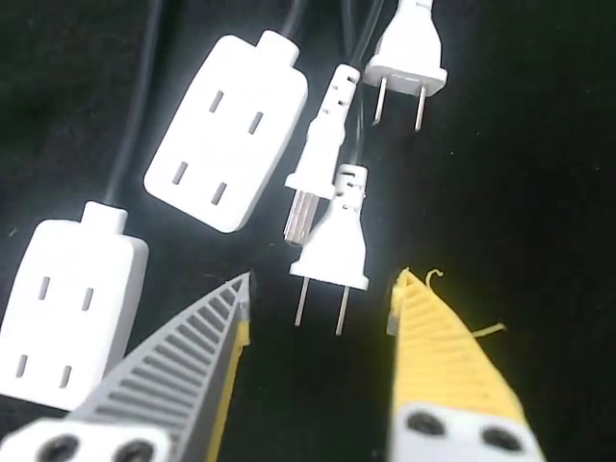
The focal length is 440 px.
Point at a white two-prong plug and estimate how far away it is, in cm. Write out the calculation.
Pixel: (332, 257)
Endpoints: (302, 249), (365, 249)
Span in the image = 365 - 302 = 63 px
Actual span ≈ 1.9 cm
Distance = focal length * actual span / span in the image = 440 * 1.9 / 63 = 13.3 cm
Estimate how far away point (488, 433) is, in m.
0.073
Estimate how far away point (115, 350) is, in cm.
12.6
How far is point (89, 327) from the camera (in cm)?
12.0
